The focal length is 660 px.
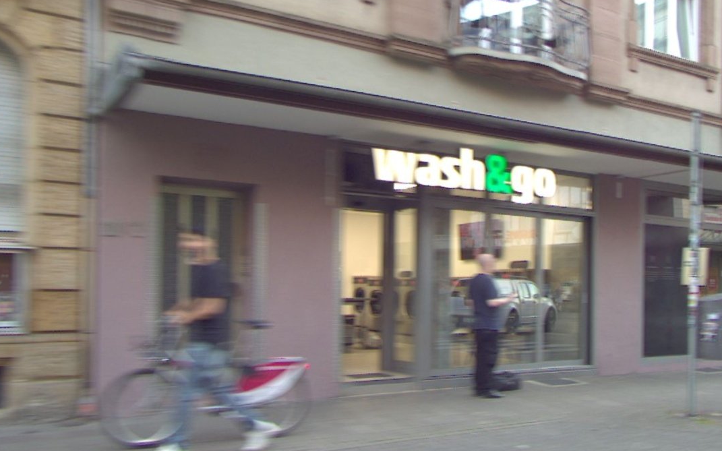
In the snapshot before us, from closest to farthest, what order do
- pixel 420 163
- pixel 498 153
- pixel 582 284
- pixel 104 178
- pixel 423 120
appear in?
1. pixel 104 178
2. pixel 423 120
3. pixel 420 163
4. pixel 498 153
5. pixel 582 284

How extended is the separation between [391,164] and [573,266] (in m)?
4.03

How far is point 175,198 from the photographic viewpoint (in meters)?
7.33

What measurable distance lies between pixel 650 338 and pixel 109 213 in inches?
338

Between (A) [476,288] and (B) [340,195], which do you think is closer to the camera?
(A) [476,288]

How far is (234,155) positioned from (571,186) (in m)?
5.68

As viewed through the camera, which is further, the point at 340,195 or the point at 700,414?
the point at 340,195

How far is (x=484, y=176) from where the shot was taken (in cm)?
846

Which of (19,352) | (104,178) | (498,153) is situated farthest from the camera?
(498,153)

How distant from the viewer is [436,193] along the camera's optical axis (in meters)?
8.64

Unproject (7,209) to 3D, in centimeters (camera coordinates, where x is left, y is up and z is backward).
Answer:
(347, 14, -650)

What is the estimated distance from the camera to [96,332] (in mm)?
6457

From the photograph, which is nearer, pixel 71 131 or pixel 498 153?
pixel 71 131

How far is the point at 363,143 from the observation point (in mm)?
8242

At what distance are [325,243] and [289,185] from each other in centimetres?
78

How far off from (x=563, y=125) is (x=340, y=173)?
3578 mm

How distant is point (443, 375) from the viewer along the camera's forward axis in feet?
28.0

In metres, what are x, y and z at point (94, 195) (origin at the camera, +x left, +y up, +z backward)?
(2.63, 0.28, -6.55)

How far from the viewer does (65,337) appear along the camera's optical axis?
20.9ft

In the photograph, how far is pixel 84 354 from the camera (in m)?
6.53

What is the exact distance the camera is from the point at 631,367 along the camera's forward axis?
10.2m

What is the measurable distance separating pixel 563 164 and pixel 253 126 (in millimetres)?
4838

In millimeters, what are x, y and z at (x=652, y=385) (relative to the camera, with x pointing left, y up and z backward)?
(-3826, -2022, -8634)
